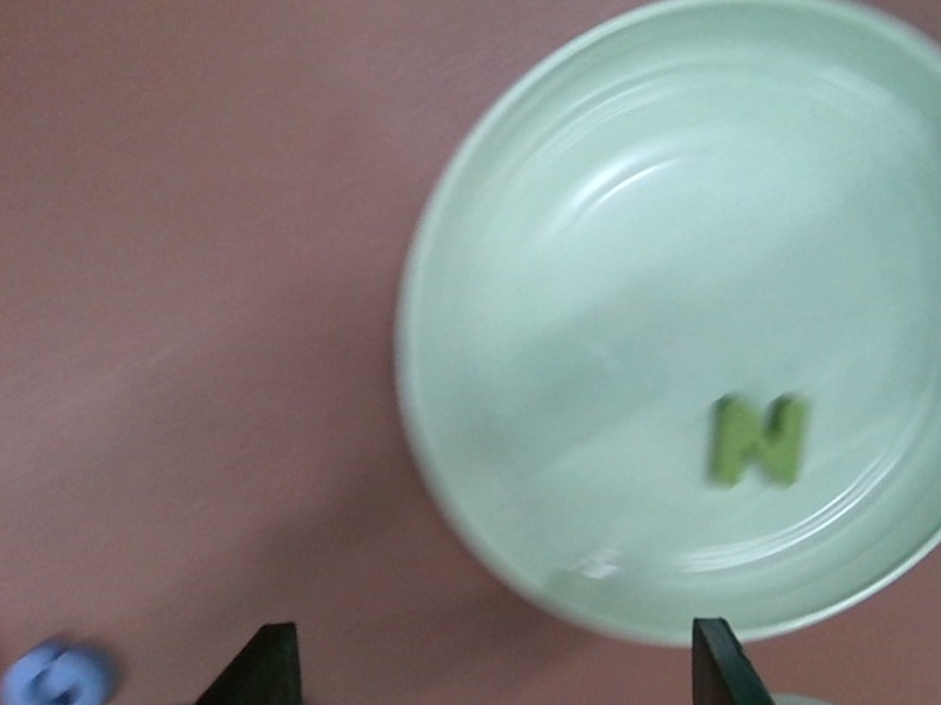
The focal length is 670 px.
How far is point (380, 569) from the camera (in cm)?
23.8
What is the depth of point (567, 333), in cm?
21.9
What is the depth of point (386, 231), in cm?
21.1
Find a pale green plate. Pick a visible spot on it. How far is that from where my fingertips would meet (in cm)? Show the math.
Where the fingertips would meet: pixel (495, 631), depth ~ 16.4 cm
Pale green plate: pixel (502, 197), depth ~ 20.4 cm
Ahead = object depth - fingertip depth = 20.4 - 16.4 = 4.0 cm
Right of the fingertips ~ -0.1 cm
Down from the fingertips ~ -11.8 cm
Straight-line distance = sqrt(ahead**2 + right**2 + down**2) = sqrt(4.0**2 + (-0.1)**2 + (-11.8)**2) = 12.5 cm
